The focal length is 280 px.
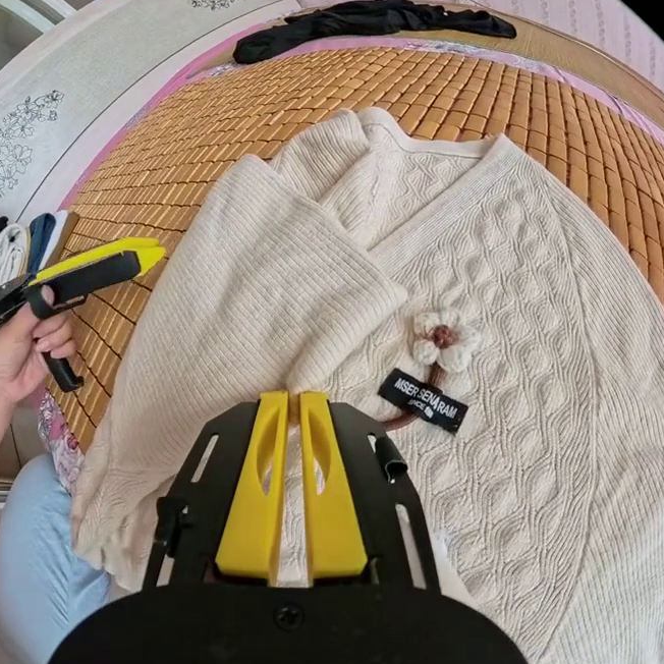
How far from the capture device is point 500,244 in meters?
0.20

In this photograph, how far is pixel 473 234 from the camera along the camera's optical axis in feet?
0.70

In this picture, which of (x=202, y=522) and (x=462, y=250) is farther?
(x=462, y=250)

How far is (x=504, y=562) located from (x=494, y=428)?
81mm

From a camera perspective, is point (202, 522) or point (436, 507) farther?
point (436, 507)

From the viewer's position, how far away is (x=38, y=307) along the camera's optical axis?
6.41 inches

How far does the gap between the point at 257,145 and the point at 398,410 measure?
14.51 inches

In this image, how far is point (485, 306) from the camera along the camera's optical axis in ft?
0.61

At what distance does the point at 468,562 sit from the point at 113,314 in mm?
419

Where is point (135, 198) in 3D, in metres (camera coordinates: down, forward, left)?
(-0.252, 0.405, 0.323)

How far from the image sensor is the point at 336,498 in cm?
6.7

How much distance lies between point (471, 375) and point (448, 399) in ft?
0.07

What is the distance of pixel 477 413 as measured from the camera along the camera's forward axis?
158mm

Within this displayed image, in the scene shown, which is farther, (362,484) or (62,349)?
(62,349)

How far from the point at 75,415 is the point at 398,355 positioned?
1.220 ft

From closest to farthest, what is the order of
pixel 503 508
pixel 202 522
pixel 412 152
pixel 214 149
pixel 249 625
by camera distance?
pixel 249 625 → pixel 202 522 → pixel 503 508 → pixel 412 152 → pixel 214 149

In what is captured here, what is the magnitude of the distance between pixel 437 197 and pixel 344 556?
26.8 centimetres

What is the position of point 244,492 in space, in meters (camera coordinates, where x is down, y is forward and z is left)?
(0.042, 0.065, 0.023)

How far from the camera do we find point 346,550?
0.05 meters

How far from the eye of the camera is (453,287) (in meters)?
0.20

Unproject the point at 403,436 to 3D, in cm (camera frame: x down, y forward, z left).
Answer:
(6.0, 16.1, -4.4)

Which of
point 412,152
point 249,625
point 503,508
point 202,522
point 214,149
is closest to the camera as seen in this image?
point 249,625

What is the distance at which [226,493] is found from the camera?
0.06m
